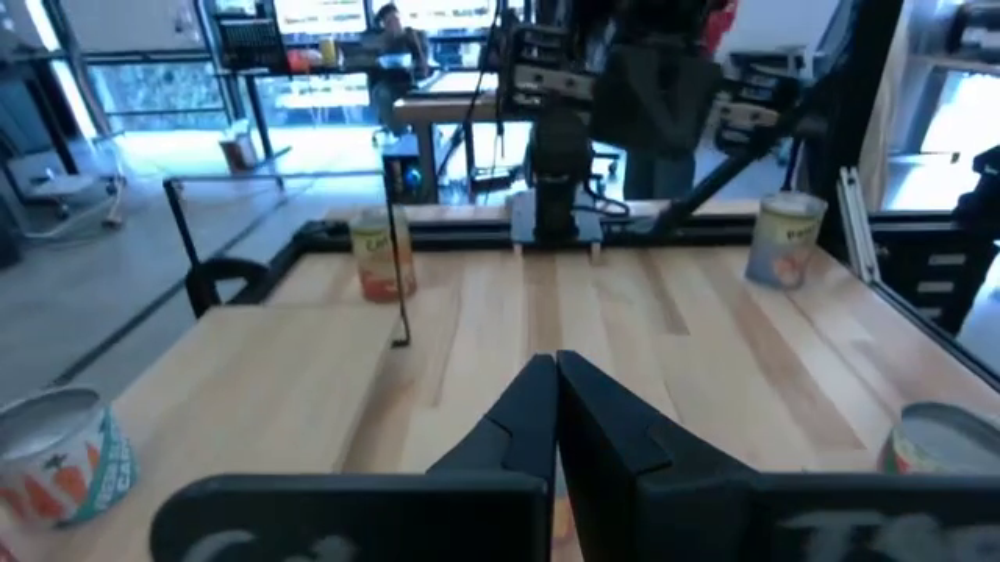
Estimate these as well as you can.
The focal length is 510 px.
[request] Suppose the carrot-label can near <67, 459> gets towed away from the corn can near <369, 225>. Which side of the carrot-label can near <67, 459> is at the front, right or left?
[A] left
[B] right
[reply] A
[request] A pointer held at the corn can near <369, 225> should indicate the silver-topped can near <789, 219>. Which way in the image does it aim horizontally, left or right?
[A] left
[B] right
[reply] B
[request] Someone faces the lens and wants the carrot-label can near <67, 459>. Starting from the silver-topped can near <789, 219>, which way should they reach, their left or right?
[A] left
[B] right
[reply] B
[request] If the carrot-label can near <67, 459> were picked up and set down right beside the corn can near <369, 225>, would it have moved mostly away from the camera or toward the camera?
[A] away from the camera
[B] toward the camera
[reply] A
